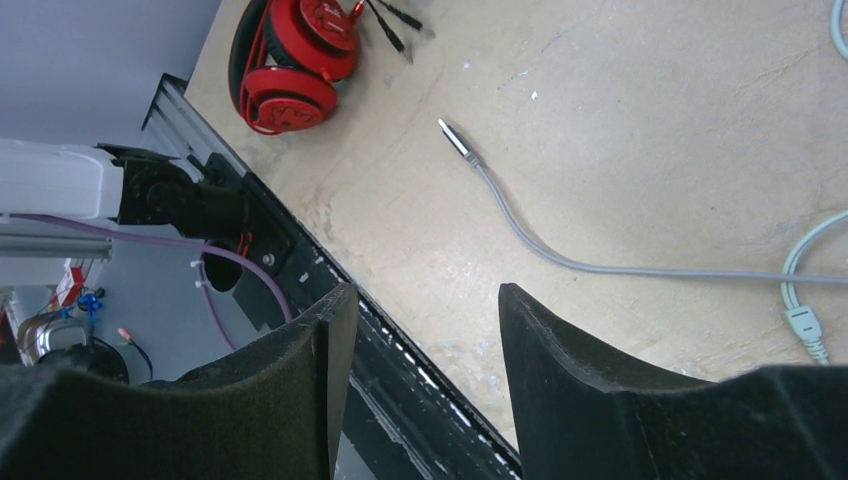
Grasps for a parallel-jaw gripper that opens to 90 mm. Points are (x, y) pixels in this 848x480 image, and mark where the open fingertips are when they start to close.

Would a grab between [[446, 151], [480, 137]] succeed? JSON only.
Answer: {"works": true}

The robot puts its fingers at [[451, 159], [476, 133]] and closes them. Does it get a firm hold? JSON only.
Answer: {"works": true}

